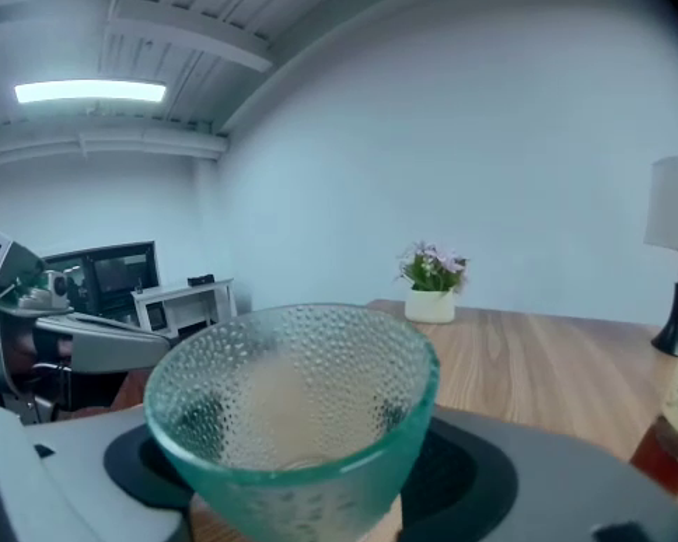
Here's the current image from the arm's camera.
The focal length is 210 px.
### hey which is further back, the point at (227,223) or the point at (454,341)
point at (227,223)

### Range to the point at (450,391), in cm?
25

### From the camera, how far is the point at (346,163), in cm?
135

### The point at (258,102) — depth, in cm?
174

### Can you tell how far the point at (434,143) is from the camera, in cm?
102

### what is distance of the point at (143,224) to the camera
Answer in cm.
198

